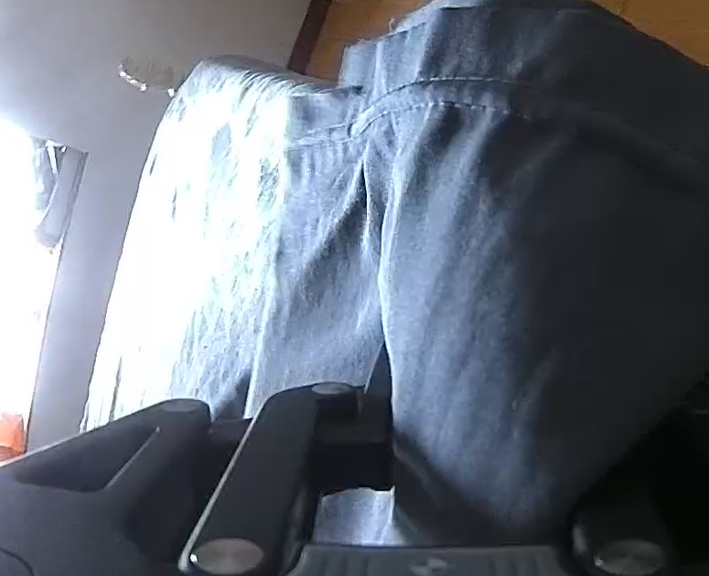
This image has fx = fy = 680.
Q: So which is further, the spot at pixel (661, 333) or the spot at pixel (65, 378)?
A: The spot at pixel (65, 378).
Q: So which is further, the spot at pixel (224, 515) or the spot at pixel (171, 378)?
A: The spot at pixel (171, 378).
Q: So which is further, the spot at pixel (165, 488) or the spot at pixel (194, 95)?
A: The spot at pixel (194, 95).
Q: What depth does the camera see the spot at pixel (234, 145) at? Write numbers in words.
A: Seven hundred fifty-three millimetres.
